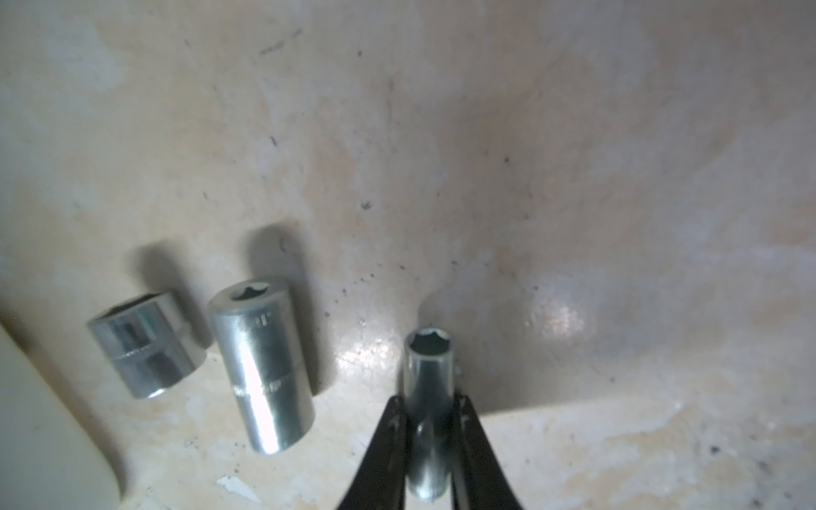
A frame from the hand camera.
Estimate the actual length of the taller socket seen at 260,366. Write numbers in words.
five centimetres
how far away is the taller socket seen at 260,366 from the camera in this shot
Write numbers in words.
eight centimetres
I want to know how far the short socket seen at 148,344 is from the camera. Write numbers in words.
eight centimetres
